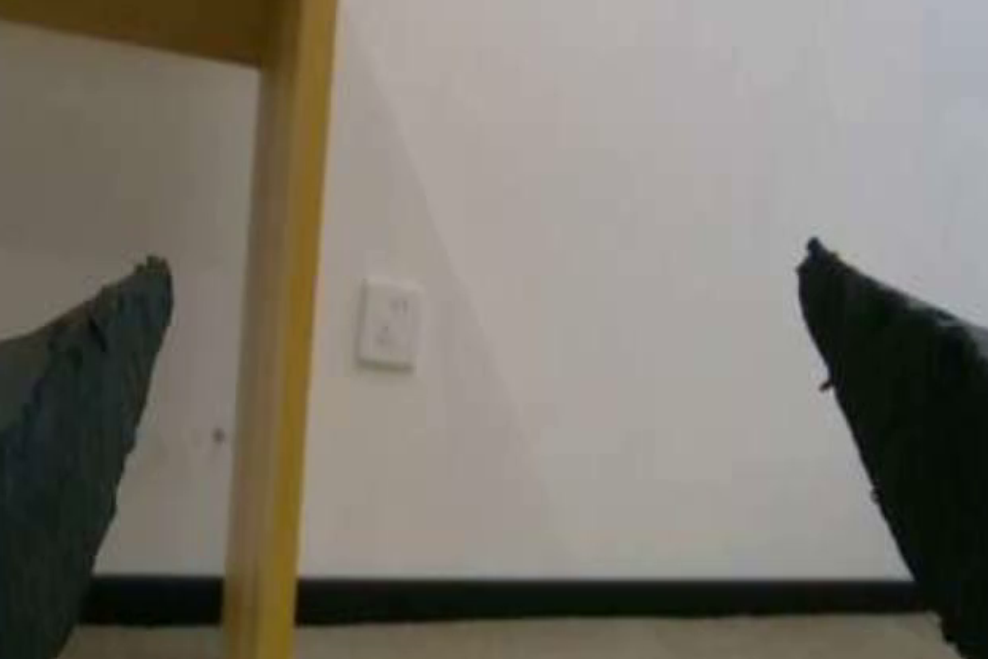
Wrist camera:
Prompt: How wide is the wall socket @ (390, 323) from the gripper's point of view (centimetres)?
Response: 9.1 centimetres.

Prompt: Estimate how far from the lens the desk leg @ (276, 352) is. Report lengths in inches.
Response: 24.4 inches.

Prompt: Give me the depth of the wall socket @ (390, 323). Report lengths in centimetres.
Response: 111.0 centimetres.

